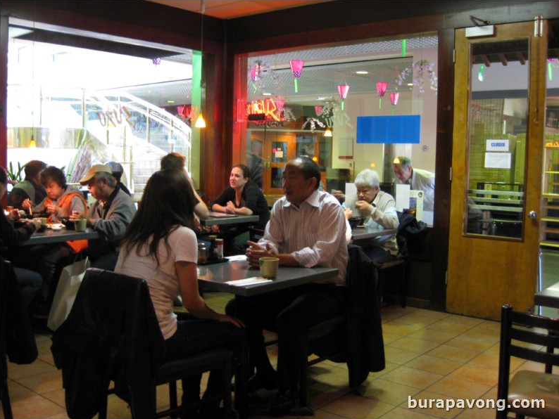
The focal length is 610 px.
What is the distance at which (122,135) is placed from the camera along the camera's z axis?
570 cm

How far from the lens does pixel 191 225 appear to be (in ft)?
8.78

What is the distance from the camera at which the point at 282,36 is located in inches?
236

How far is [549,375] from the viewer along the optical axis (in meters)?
2.17

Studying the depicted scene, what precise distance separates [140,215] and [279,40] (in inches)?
149

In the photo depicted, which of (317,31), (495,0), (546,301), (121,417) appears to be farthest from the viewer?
(317,31)

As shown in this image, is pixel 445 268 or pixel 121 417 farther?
pixel 445 268

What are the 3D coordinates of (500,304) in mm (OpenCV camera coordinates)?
(1754, 750, 4846)

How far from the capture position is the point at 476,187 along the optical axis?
499 cm

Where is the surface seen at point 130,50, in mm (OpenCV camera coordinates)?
(-1408, -1508, 5780)

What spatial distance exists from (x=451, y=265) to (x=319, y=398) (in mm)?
2262

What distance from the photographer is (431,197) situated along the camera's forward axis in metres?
5.54

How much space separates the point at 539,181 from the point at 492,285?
899 millimetres

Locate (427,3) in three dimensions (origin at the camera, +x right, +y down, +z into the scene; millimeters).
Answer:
(1227, -1711, 5064)

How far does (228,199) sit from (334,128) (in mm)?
1311

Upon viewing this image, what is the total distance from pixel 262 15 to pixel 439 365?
3.82 metres

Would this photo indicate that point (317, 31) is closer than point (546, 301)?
No

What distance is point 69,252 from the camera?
15.2 feet

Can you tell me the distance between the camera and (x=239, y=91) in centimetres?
645

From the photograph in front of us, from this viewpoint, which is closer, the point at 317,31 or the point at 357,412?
the point at 357,412

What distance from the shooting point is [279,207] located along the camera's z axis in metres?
3.49

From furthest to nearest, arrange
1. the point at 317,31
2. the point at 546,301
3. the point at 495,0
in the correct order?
the point at 317,31, the point at 495,0, the point at 546,301

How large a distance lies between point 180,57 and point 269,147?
4.32 ft
